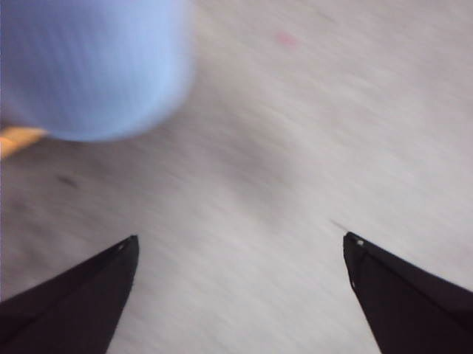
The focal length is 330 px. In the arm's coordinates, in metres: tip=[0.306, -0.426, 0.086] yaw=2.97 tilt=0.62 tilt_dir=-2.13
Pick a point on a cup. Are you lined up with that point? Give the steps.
Cup: at (89, 66)
Where the gripper would land if lowered vertically: (212, 246)
Gap right in the picture: about -0.054 m
Gap up in the picture: about 0.052 m
Picture right, in the arm's axes = (cos(yaw), sin(yaw)) = (cos(2.97), sin(2.97)) = (-0.985, 0.171)
Picture up, in the arm's axes = (-sin(yaw), cos(yaw)) = (-0.171, -0.985)
Move = gap right * picture right + gap up * picture up = -0.054 * (-0.985, 0.171) + 0.052 * (-0.171, -0.985) = (0.044, -0.060) m
Goal = tip + move = (0.306, -0.426) + (0.044, -0.060) = (0.350, -0.486) m
Distance to move = sqrt(0.044^2 + (-0.060)^2) = 0.074 m
Lined up (within 0.02 m)? 0.074 >= 0.02, so no
